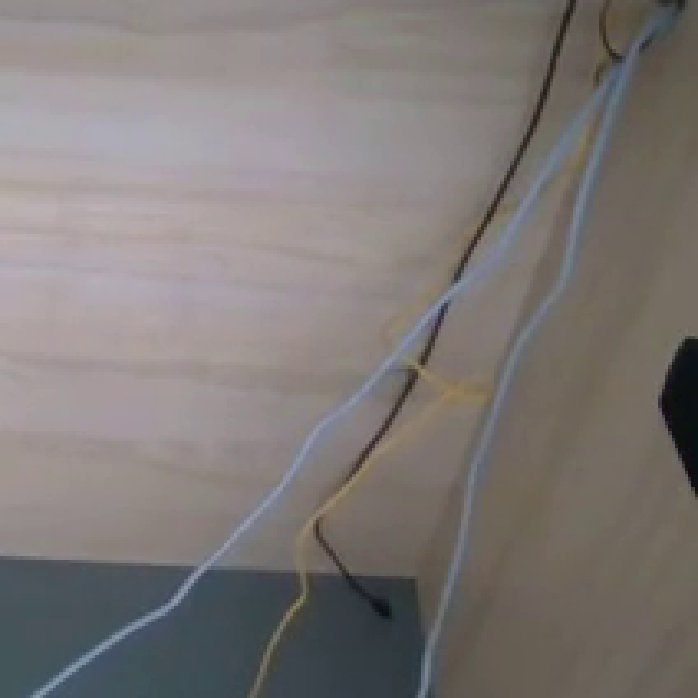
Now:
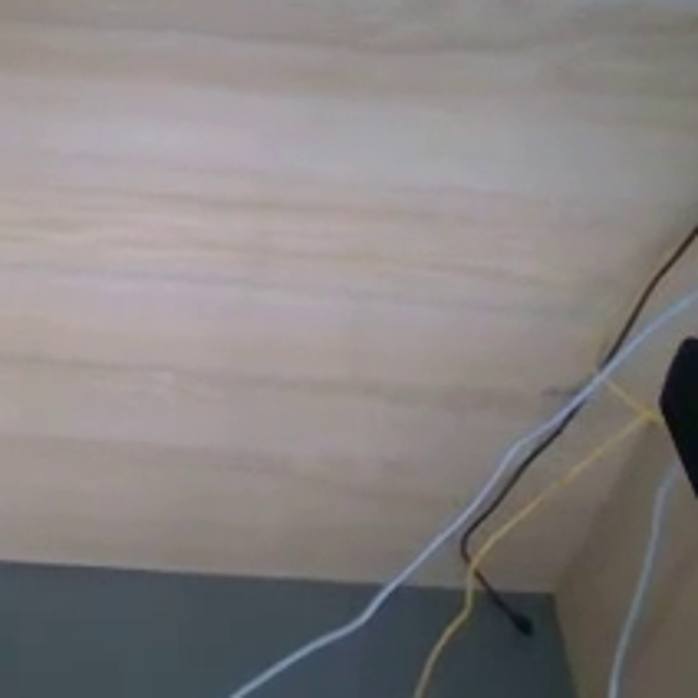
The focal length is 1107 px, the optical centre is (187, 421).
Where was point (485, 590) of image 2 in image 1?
[341, 575]
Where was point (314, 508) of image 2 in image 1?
[164, 493]
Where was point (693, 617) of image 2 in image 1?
[510, 597]
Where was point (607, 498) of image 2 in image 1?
[453, 483]
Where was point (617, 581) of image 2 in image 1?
[459, 564]
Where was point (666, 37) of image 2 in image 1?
[435, 14]
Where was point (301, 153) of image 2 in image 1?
[92, 133]
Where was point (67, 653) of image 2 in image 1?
out of view
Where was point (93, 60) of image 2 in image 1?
out of view
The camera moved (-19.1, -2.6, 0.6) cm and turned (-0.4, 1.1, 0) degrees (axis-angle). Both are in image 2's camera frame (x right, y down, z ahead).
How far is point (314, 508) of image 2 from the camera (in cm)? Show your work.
Same point in image 1: (164, 493)
Lens distortion: small
Without the rotation = (164, 493) rotated by (0.4, -1.1, 0) degrees = (143, 485)
Parallax in x = 143 - 314 = -171 px
Pixels from centre = 143 - 187 = -44 px
Depth = (focal length · move right - pixels from centre · move ahead) / parallax = (1107 · (-19.1) - (-44) · 0.6) / (-171) = (-21143.7 - (-26.4)) / (-171) = -21117.3 / (-171) = 123.5 cm
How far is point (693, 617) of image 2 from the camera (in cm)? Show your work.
Same point in image 1: (510, 597)
Lens distortion: small
Without the rotation = (510, 597) rotated by (0.4, -1.1, 0) degrees = (487, 588)
Parallax in x = 487 - 693 = -206 px
Pixels from centre = 487 - 187 = 300 px
Depth = (focal length · move right - pixels from centre · move ahead) / parallax = (1107 · (-19.1) - 300 · 0.6) / (-206) = (-21143.7 - 180) / (-206) = -21323.7 / (-206) = 103.5 cm
